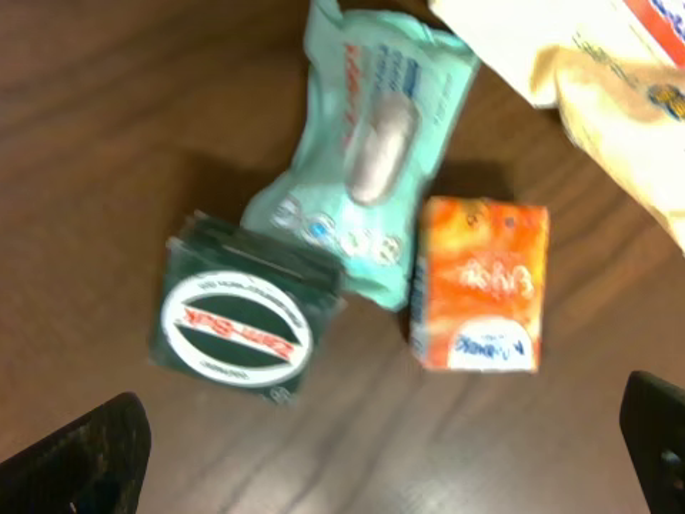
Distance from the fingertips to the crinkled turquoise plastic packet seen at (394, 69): 13cm.
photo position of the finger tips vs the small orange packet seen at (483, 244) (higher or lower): Lower.
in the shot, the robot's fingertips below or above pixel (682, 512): Above.
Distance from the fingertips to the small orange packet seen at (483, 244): 11cm.
